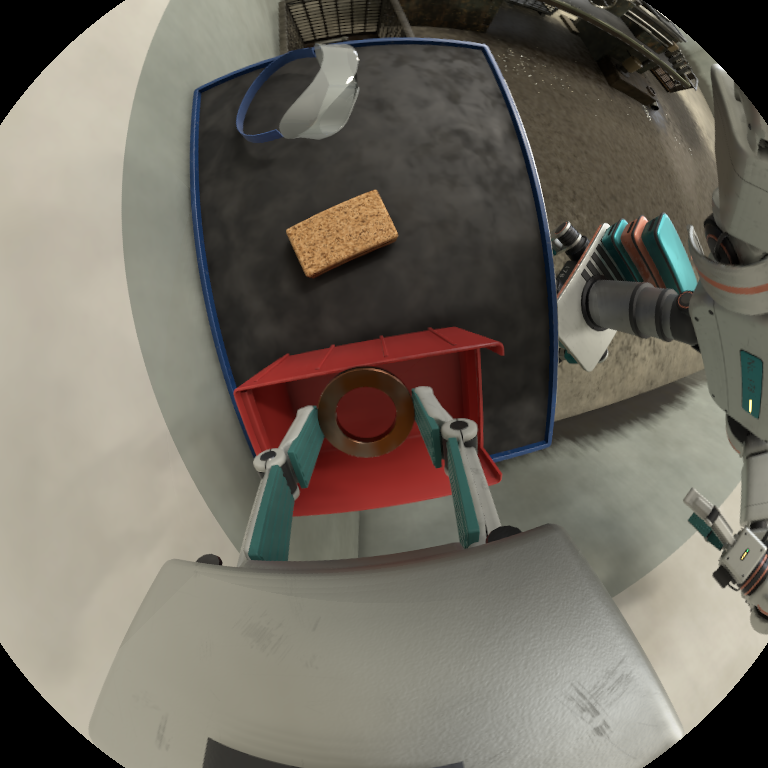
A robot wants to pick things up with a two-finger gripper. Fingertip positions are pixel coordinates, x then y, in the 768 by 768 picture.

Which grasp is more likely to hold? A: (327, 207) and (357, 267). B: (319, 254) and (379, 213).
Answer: A

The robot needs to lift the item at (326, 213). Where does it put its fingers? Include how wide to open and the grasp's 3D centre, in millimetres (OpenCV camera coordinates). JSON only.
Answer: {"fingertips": [[328, 206], [357, 267]], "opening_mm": 84, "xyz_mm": [-47, -170, 286]}

